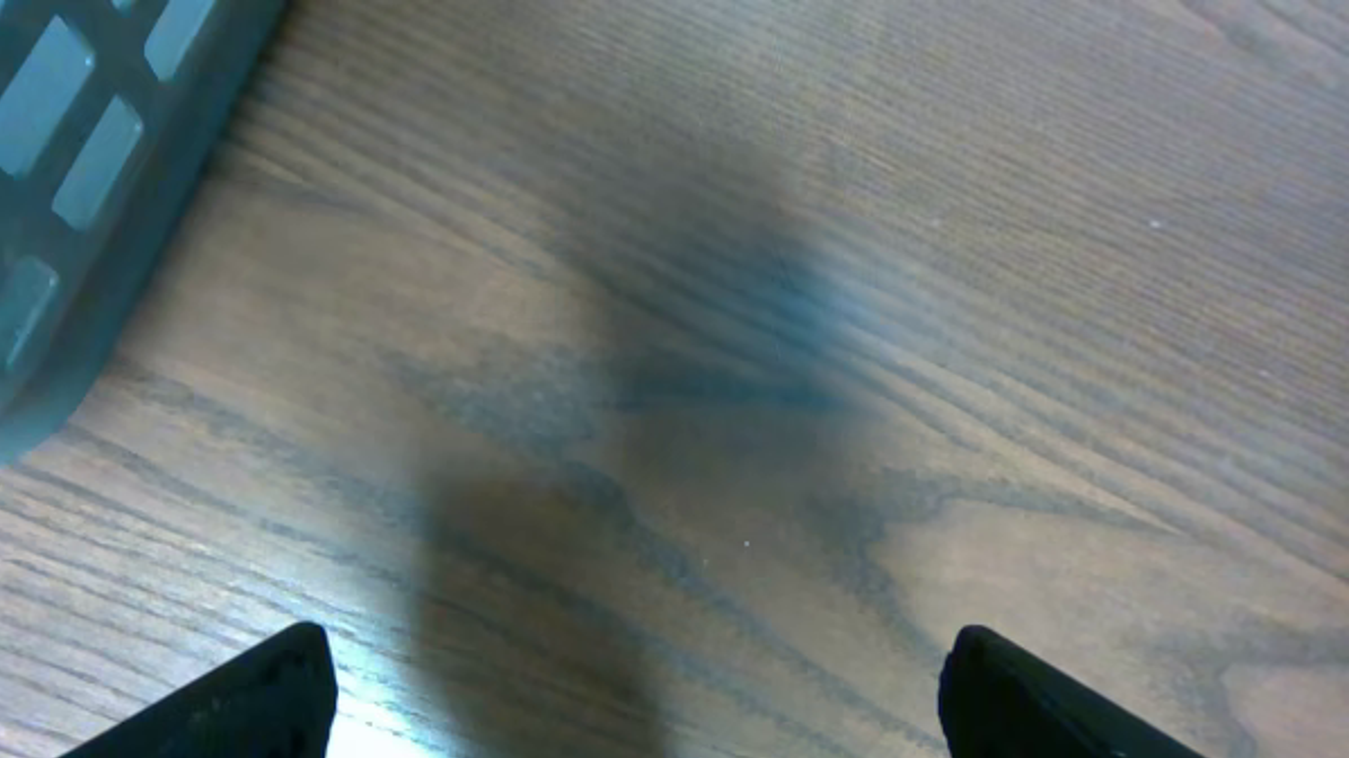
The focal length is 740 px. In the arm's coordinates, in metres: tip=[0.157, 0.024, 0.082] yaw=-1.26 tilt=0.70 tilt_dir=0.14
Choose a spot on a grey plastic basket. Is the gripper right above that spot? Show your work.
Grey plastic basket: at (68, 91)
Spot straight below the gripper: (572, 624)
Offset right in the image ≈ -0.099 m
Offset up in the image ≈ 0.097 m
Image right, in the arm's axes = (cos(yaw), sin(yaw)) = (cos(-1.26), sin(-1.26)) = (0.306, -0.952)
Image up, in the arm's axes = (-sin(yaw), cos(yaw)) = (0.952, 0.306)
Move = offset right × image right + offset up × image up = -0.099 × (0.306, -0.952) + 0.097 × (0.952, 0.306) = (0.062, 0.124) m
Target = tip + move = (0.157, 0.024) + (0.062, 0.124) = (0.219, 0.148) m
Distance to move = √(0.062² + 0.124²) = 0.139 m
Lined up (within 0.02 m)? 0.139 ≥ 0.02, so no
